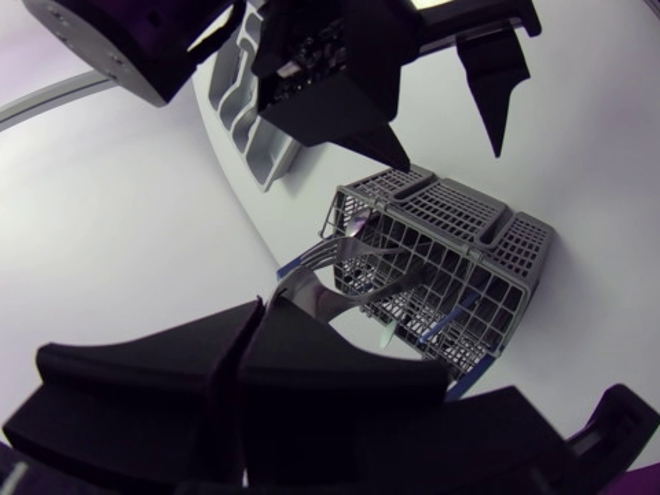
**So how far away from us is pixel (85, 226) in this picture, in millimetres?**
664 mm

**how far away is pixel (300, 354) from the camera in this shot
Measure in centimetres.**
5.7 cm

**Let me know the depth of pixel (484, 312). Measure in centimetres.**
23.8 cm

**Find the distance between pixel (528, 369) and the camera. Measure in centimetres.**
34.6 cm

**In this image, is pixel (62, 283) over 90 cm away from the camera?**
no

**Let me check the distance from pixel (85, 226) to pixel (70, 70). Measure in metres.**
0.770 m

